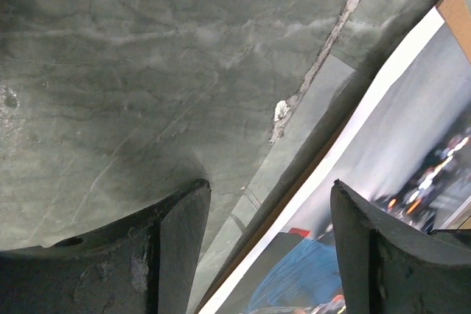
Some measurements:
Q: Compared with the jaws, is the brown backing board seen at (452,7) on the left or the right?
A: Right.
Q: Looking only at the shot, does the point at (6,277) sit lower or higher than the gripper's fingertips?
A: Lower.
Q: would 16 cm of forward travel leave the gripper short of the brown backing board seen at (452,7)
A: No.
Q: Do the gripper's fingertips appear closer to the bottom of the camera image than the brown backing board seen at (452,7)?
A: Yes.
